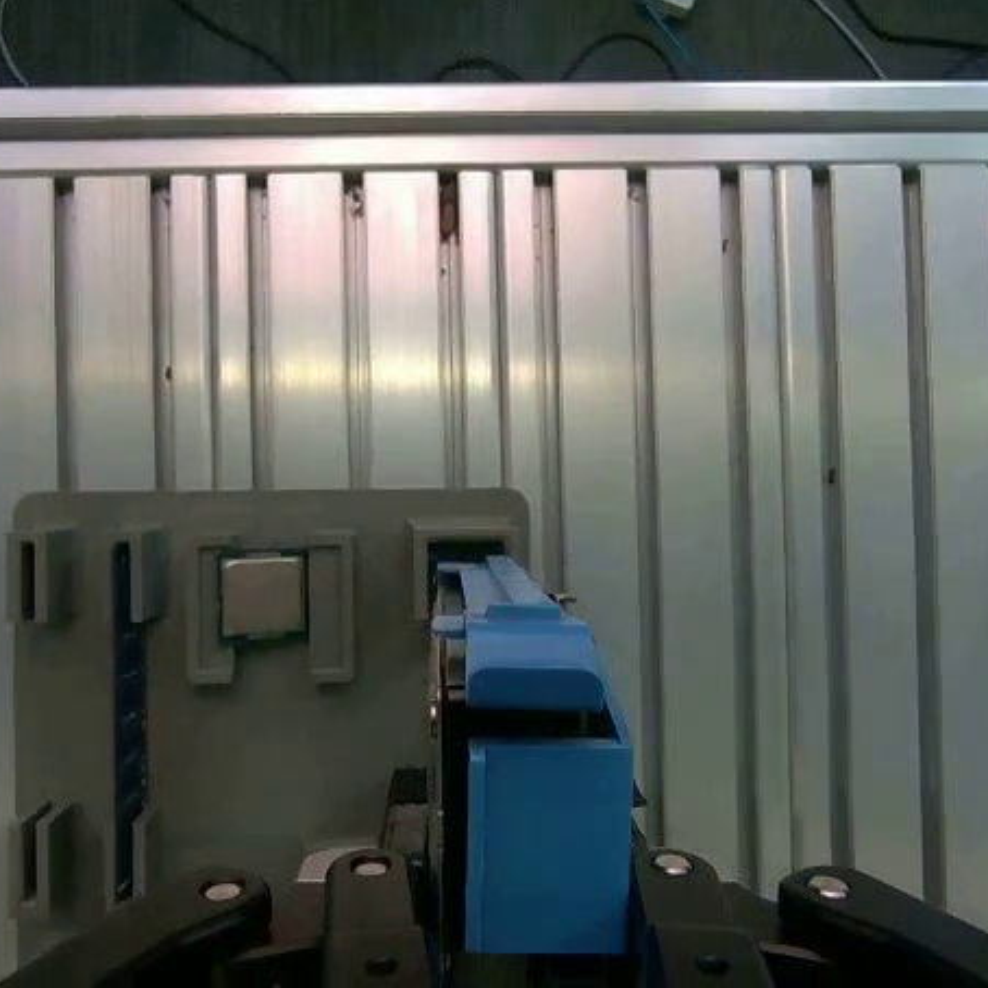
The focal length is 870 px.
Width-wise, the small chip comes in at 3.3 centimetres.
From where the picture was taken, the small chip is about 34.0 centimetres away.
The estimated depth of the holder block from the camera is 34.7 centimetres.
